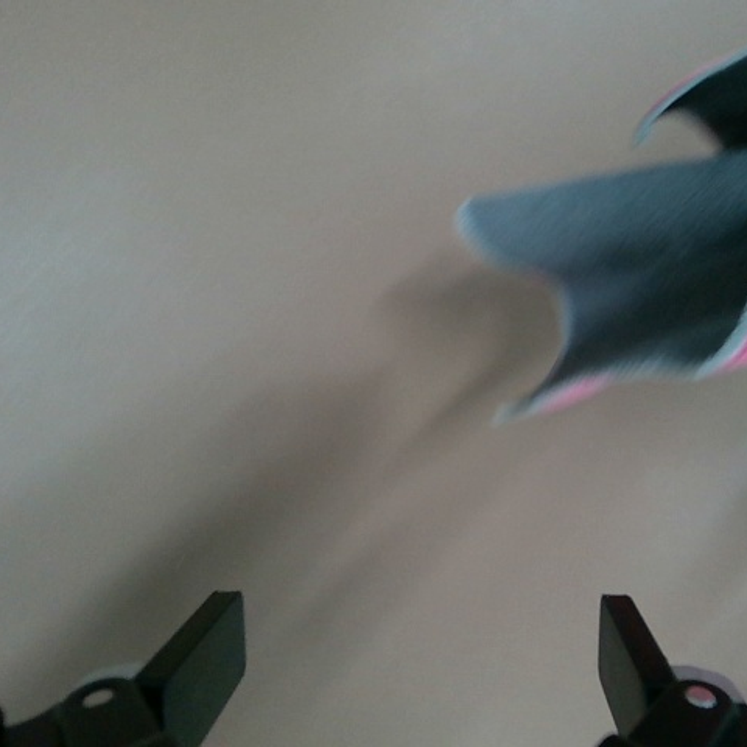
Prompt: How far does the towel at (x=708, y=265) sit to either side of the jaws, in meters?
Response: Around 0.114m right.

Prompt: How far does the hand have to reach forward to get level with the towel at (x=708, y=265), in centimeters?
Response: 9.9cm forward.

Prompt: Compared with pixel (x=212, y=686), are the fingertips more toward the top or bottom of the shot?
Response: The fingertips are nearer the top of the shot than pixel (x=212, y=686).

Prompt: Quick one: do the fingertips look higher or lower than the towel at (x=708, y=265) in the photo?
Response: In the photo, the fingertips appear lower than the towel at (x=708, y=265).

